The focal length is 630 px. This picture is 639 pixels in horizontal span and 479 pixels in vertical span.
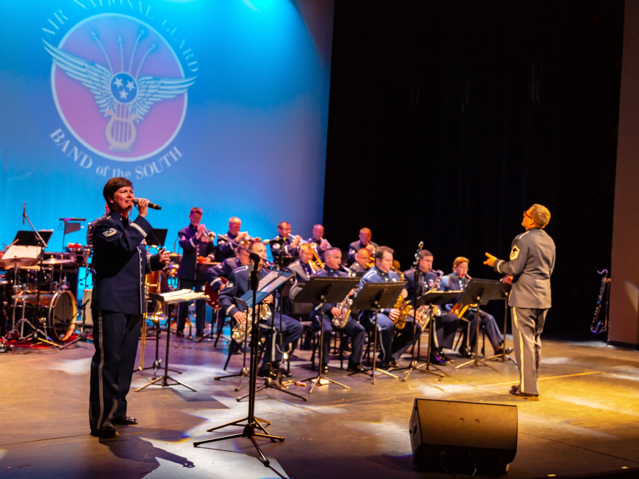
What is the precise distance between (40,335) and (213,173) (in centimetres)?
394

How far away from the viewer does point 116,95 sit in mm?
9624

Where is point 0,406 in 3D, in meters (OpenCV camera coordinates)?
(-2.36, 1.23, 4.71)

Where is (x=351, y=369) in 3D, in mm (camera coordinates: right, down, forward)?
(343, 1415, 6847)

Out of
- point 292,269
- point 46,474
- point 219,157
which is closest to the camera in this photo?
point 46,474

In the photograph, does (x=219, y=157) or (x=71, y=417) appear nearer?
(x=71, y=417)

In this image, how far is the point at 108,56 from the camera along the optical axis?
954 cm

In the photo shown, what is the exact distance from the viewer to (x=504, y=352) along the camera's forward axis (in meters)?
7.95

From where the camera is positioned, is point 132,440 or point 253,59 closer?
point 132,440

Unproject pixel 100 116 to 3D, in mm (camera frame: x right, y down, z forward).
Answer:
(-3273, -1833, 9502)

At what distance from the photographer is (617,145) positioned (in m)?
9.78

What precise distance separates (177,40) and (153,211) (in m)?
2.81

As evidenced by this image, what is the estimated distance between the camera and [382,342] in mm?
7080

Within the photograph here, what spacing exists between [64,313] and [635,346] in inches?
319

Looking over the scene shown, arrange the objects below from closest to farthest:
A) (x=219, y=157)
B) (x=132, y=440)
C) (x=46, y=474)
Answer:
1. (x=46, y=474)
2. (x=132, y=440)
3. (x=219, y=157)

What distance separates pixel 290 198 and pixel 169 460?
8142 millimetres

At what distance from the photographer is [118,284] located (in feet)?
13.0

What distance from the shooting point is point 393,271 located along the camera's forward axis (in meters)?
7.80

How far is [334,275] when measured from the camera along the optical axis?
7.28 meters

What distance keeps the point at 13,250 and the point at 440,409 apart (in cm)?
537

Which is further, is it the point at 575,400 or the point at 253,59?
the point at 253,59

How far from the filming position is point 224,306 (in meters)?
6.12

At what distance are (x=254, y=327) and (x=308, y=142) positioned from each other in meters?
7.92
